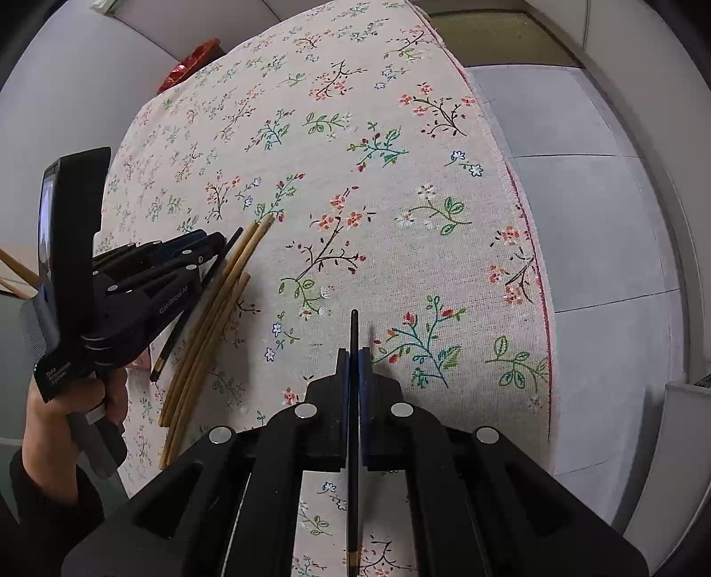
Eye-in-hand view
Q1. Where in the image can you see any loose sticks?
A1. (213, 311)

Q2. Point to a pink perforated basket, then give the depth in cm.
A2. Pink perforated basket not visible

